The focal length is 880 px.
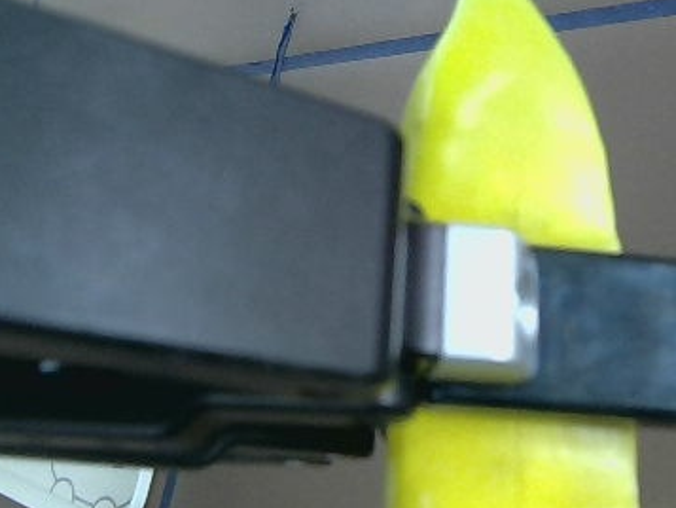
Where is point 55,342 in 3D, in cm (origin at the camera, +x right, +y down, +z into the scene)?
(-2.2, 0.7, 7.2)

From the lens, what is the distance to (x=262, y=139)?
7.6 cm

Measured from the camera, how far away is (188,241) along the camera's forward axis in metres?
0.072

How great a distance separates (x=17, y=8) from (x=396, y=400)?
0.055 m

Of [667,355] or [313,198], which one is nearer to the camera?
[313,198]

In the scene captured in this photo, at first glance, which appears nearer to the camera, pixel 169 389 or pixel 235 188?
pixel 235 188

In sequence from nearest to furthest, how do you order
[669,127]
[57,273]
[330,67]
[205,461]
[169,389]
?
1. [57,273]
2. [169,389]
3. [205,461]
4. [669,127]
5. [330,67]

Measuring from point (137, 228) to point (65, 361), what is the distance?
0.59 inches

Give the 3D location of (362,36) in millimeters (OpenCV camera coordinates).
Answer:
(15, -132, 531)

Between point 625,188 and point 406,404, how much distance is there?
308 millimetres

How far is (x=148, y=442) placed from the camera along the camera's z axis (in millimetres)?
108

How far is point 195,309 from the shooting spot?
0.075 meters

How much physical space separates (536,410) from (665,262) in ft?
0.079

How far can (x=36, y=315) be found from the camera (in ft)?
0.226

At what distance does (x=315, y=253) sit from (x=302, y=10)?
1.727 ft

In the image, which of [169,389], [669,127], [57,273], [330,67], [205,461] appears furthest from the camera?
[330,67]

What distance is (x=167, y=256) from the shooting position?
0.235ft

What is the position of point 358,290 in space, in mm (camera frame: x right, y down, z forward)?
(2, 4, 84)

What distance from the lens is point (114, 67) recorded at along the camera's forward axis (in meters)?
0.070

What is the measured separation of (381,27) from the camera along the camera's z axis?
1.707 feet

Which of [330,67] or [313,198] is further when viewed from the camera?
[330,67]

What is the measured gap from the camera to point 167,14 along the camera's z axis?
0.702 meters

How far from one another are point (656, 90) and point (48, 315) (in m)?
0.361
